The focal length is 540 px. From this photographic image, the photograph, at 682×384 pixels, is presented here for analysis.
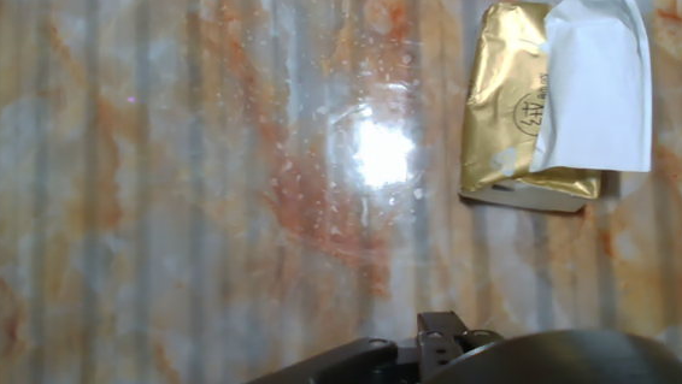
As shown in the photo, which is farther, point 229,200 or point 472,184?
point 229,200

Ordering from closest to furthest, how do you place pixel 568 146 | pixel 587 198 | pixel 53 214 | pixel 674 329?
pixel 568 146 → pixel 587 198 → pixel 674 329 → pixel 53 214

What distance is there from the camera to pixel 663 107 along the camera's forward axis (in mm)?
416

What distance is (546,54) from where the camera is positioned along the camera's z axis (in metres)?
0.378

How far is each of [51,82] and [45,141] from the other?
5.1cm

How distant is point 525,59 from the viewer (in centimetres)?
38.0

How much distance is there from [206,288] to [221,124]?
13.5 centimetres

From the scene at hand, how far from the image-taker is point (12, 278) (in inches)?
18.08

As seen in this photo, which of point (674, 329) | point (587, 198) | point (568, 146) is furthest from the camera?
point (674, 329)

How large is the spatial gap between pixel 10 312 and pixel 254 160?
0.240m

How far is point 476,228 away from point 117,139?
0.305 m

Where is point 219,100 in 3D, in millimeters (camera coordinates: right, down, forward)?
(-101, -76, 455)

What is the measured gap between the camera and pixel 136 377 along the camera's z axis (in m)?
0.441

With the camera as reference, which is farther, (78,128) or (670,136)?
(78,128)

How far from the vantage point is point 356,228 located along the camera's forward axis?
1.423ft

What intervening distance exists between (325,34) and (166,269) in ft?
0.763

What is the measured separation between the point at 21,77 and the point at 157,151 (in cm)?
14.0

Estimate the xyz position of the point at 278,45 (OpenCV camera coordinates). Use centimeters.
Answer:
(-5.1, -12.2, 45.5)

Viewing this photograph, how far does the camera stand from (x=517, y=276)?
0.416 m

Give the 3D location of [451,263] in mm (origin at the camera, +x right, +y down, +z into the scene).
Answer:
(86, 55, 423)

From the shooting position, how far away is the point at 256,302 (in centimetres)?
43.6

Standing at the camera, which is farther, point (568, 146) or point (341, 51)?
point (341, 51)

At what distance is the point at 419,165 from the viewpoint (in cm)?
43.3
